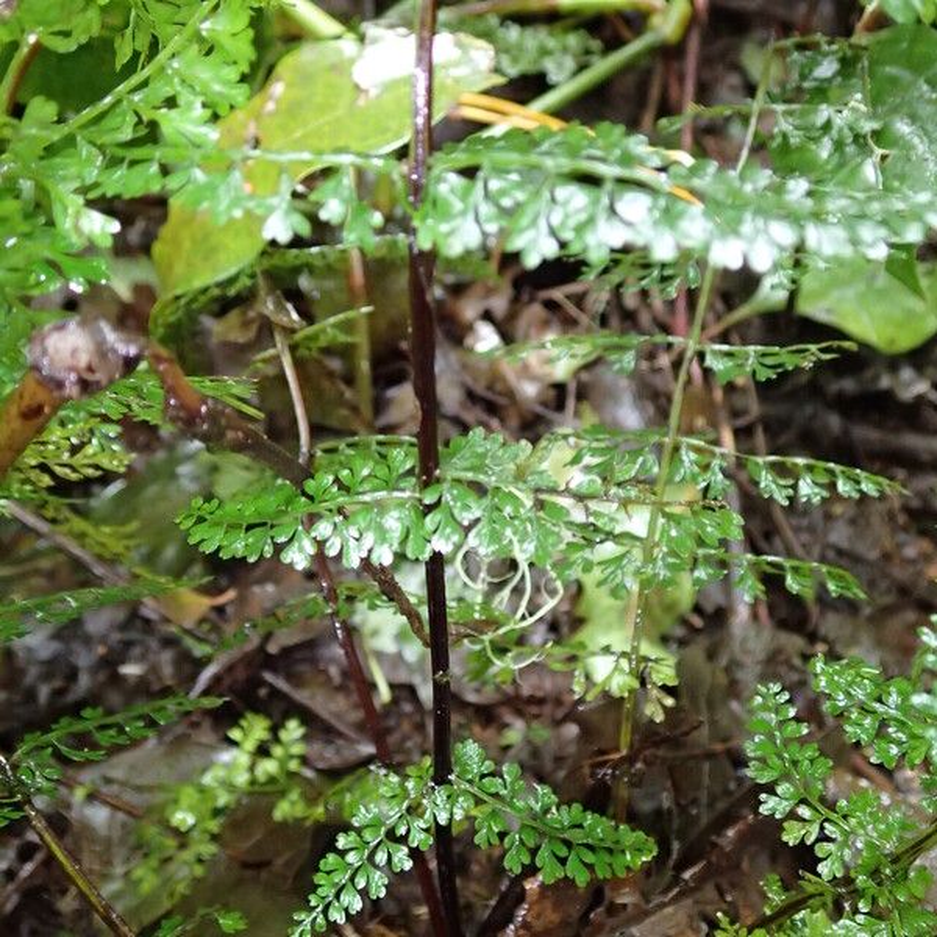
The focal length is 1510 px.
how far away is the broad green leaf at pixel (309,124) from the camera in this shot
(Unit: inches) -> 18.3 in
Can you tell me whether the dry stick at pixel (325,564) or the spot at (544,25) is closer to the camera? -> The dry stick at pixel (325,564)
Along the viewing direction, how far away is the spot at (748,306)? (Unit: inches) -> 22.4 in
